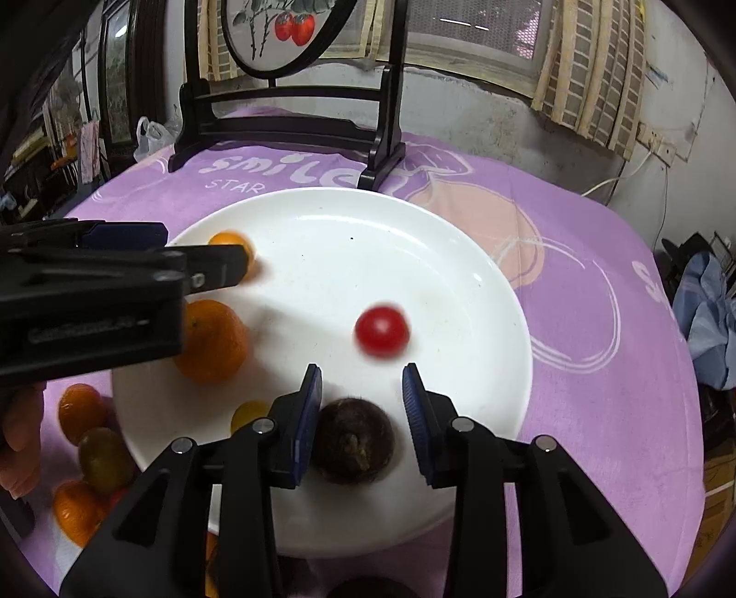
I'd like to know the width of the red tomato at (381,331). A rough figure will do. approximately 3 centimetres
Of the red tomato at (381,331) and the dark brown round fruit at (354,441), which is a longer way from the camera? the red tomato
